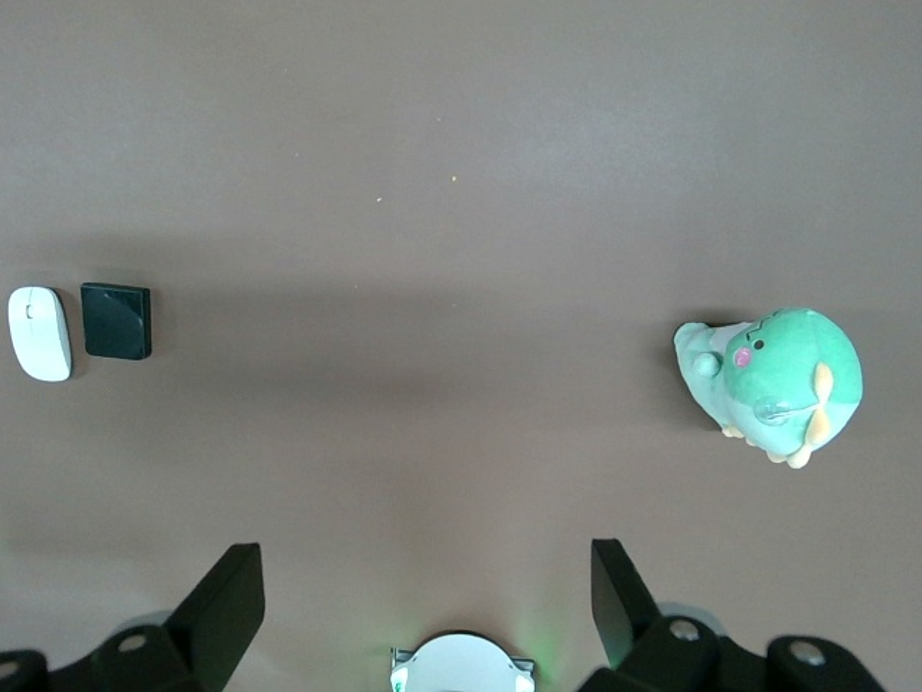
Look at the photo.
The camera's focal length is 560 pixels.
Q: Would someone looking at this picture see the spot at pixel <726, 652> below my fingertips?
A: Yes
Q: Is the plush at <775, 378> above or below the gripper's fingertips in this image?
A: Above
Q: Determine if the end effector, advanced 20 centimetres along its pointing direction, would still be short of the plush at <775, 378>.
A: Yes
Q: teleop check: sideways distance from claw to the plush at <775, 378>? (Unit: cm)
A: right: 26.2
